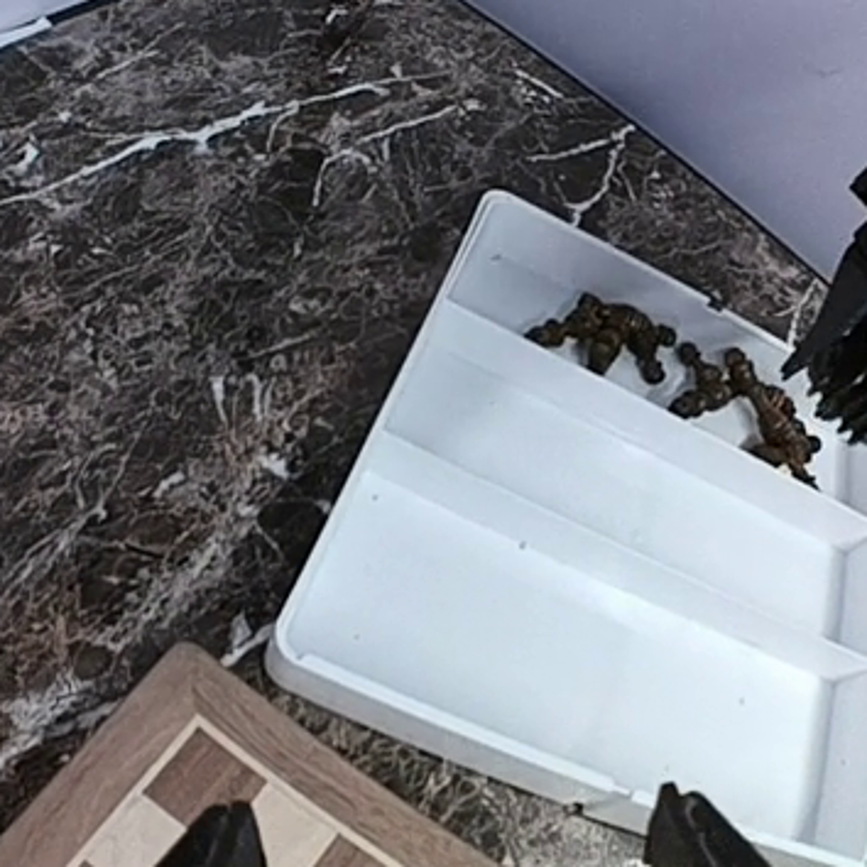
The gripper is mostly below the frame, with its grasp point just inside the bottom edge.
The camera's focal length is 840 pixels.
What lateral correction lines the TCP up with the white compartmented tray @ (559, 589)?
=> Best guess: 0.05 m right.
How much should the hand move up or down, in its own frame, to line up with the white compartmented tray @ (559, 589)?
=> It's 0.14 m down.
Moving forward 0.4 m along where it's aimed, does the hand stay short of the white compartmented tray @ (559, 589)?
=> no
